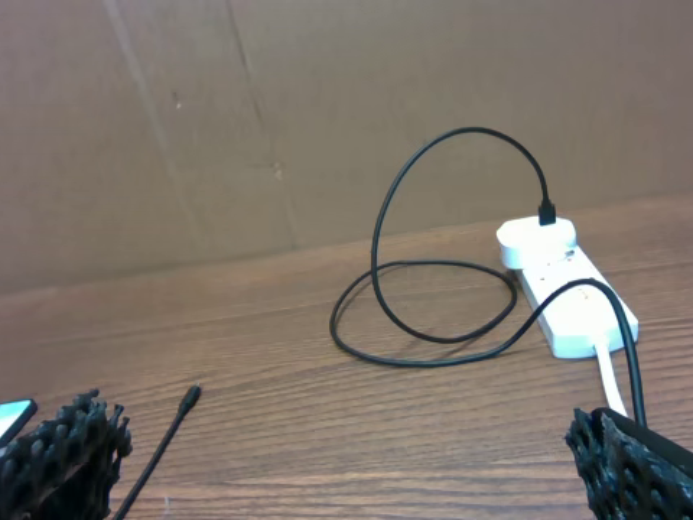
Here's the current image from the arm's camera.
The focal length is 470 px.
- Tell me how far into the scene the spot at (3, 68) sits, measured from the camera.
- Roughly 60.1cm.
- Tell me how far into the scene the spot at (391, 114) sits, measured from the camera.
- Roughly 57.0cm.
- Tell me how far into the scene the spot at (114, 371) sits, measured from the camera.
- Roughly 47.9cm.
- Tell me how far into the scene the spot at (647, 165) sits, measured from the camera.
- Roughly 56.4cm.
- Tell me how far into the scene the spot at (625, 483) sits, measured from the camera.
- Roughly 8.0cm.
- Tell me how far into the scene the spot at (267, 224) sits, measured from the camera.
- Roughly 65.6cm.
